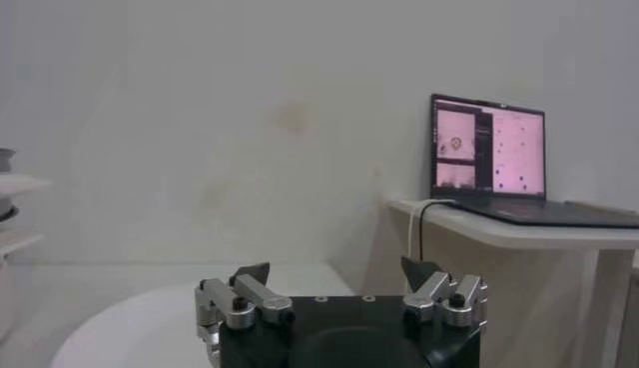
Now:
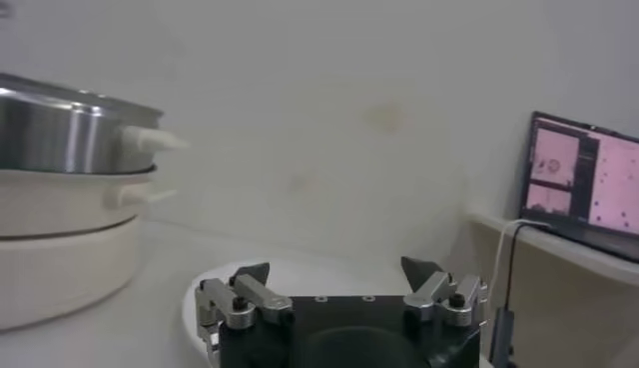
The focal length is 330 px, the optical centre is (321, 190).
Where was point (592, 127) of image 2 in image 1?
[484, 103]
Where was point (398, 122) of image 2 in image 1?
[303, 121]
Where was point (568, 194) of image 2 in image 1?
[472, 167]
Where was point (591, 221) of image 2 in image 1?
[495, 189]
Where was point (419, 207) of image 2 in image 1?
[337, 201]
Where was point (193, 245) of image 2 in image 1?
[96, 282]
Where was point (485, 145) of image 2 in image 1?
[391, 132]
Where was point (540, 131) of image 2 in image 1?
[440, 112]
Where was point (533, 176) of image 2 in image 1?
[439, 155]
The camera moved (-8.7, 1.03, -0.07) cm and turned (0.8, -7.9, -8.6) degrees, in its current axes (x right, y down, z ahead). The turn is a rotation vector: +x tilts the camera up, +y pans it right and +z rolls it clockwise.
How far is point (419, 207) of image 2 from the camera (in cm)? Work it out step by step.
Same point in image 1: (337, 201)
Lens distortion: small
Corrected for the turn = (337, 201) rotated by (-0.8, 7.9, 8.6) degrees = (381, 212)
Disparity in x = 381 − 419 = -38 px
Pixels from centre = 381 − 321 = 60 px
Depth = (focal length × move right − pixels from centre × move ahead) ÷ disparity = (330 × (-8.7) − 60 × (-0.07)) ÷ (-38) = (-2871 − (-4.2)) ÷ (-38) = -2866.8 ÷ (-38) = 75.4 cm
